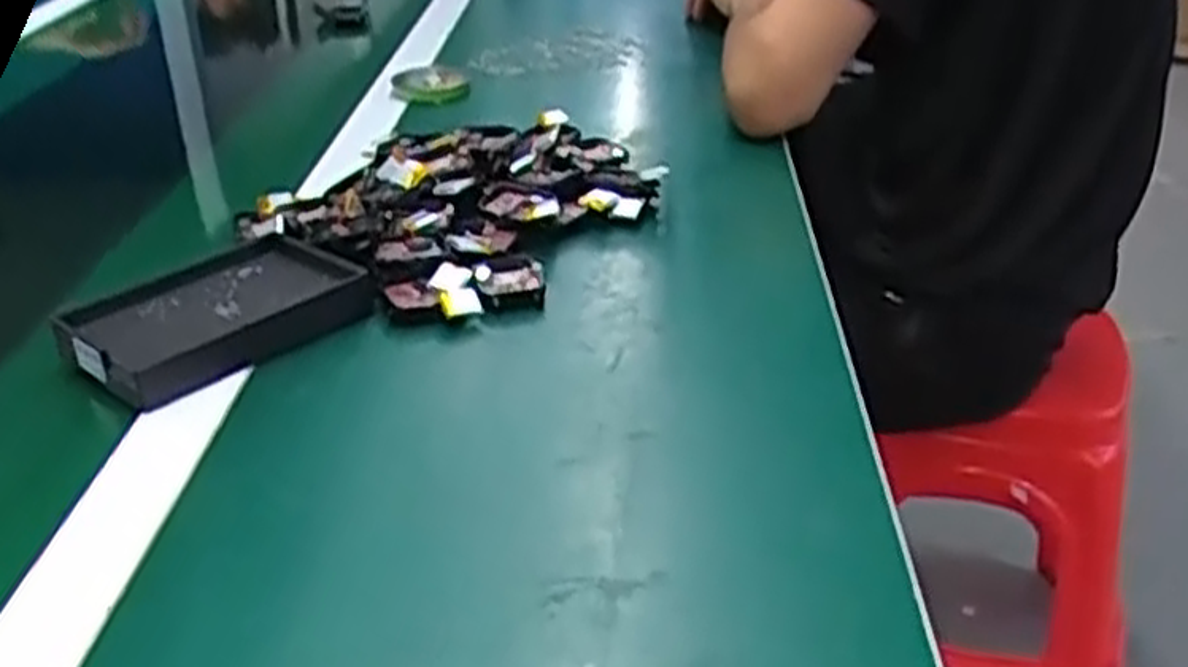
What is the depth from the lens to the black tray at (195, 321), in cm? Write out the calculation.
Opposite edges: (80, 370), (358, 266)
Real span across the view ≈ 15.6 cm
Apparent span = √((358 − 80)² + (370 − 266)²) = 297 px
Focal length ≈ 1170 px
Depth = focal length × real span / apparent span = 1170 × 15.6 / 297 = 61.5 cm
